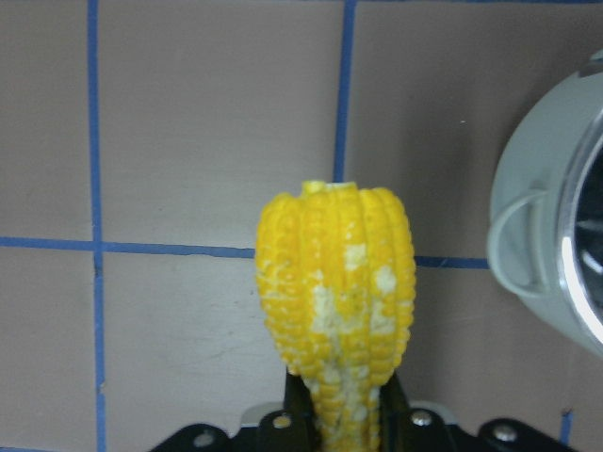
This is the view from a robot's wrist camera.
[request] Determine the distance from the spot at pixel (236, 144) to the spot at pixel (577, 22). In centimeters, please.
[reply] 32.0 cm
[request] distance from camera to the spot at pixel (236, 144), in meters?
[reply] 0.415 m
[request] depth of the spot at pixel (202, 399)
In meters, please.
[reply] 0.457 m
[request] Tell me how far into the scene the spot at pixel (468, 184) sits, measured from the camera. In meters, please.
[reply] 0.405 m
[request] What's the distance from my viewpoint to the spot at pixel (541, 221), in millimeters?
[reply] 285 mm
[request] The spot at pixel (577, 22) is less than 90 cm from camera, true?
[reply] Yes
